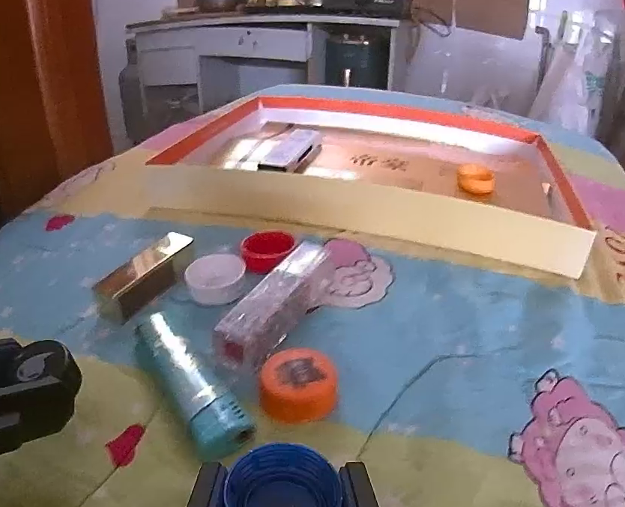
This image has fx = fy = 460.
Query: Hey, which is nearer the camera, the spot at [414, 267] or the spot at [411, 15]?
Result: the spot at [414, 267]
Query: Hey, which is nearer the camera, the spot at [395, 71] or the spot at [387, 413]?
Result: the spot at [387, 413]
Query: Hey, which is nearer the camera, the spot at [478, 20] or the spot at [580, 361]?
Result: the spot at [580, 361]
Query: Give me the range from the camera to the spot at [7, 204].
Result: about 32.7 cm
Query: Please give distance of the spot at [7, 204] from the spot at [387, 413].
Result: about 34.3 cm
